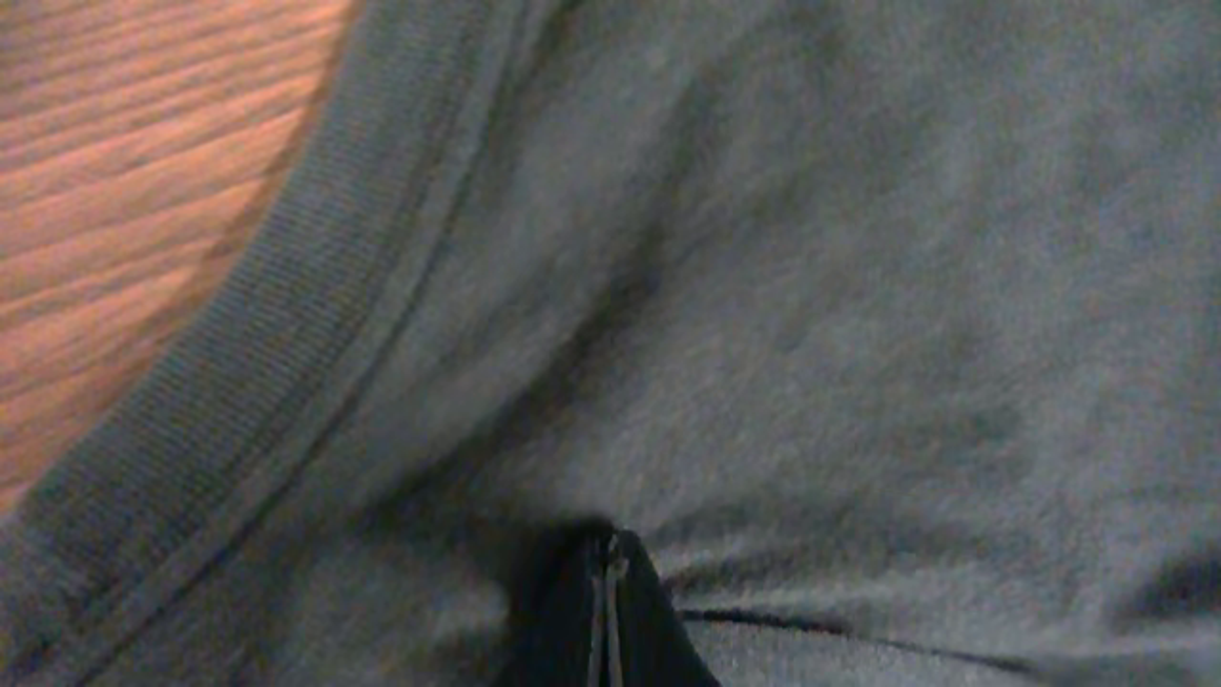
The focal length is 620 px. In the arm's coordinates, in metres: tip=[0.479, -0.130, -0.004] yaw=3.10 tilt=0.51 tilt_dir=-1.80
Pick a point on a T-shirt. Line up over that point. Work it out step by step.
T-shirt: at (731, 275)
Going straight down, the gripper lands at: (603, 552)
Offset right in the image ≈ 0.023 m
Offset up in the image ≈ 0.047 m
Image right, in the arm's axes = (cos(yaw), sin(yaw)) = (cos(3.10), sin(3.10)) = (-0.999, 0.042)
Image up, in the arm's axes = (-sin(yaw), cos(yaw)) = (-0.042, -0.999)
Move = offset right * image right + offset up * image up = 0.023 * (-0.999, 0.042) + 0.047 * (-0.042, -0.999) = (-0.025, -0.046) m
Goal = tip + move = (0.479, -0.130) + (-0.025, -0.046) = (0.454, -0.176) m
Distance to move = sqrt((-0.025)^2 + (-0.046)^2) = 0.052 m
Lined up already (within 0.02 m)? 0.052 >= 0.02, so no
